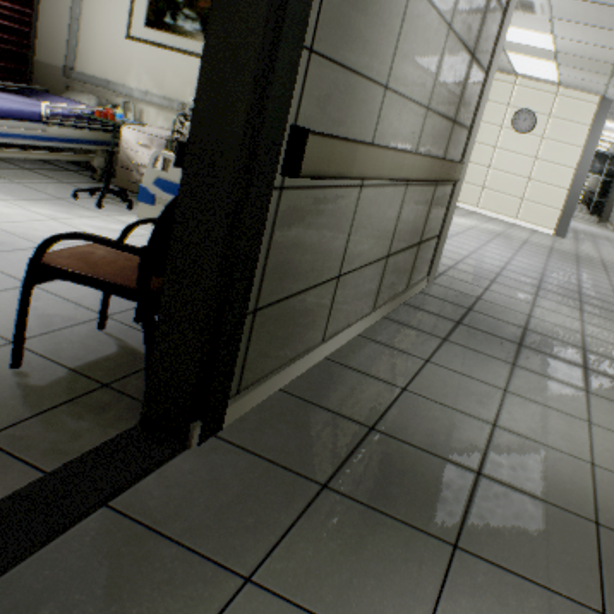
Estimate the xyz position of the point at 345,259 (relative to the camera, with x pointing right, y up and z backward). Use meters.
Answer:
(0.22, 0.26, -2.90)

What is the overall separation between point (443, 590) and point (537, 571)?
386 mm

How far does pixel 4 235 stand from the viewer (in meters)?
3.87

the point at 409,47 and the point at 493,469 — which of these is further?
the point at 409,47

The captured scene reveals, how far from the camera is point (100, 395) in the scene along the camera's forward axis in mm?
2334

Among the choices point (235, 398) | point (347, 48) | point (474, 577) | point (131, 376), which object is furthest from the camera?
point (131, 376)

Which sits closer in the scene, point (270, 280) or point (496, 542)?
point (496, 542)

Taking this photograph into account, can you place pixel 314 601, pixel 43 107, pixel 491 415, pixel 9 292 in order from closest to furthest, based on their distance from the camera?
pixel 314 601 → pixel 491 415 → pixel 9 292 → pixel 43 107

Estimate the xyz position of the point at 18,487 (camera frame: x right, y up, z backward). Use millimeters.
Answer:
(-818, -521, -1801)

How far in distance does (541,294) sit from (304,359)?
4.07 m

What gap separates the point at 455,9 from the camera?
10.1 ft

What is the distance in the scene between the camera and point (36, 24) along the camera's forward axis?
648cm

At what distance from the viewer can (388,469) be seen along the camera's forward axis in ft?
7.22

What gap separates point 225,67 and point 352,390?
5.40 ft

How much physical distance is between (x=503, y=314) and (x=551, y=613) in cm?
335

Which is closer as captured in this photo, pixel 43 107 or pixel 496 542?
pixel 496 542

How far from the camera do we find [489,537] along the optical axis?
1.92 m

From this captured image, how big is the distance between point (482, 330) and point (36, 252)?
3.08 meters

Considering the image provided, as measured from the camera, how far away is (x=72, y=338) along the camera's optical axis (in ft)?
8.97

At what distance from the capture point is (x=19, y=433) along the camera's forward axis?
204 cm

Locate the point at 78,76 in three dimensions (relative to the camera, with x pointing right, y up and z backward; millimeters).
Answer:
(-2418, 2531, -6336)

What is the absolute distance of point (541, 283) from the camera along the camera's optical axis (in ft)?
21.1

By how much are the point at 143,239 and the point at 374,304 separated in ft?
6.33
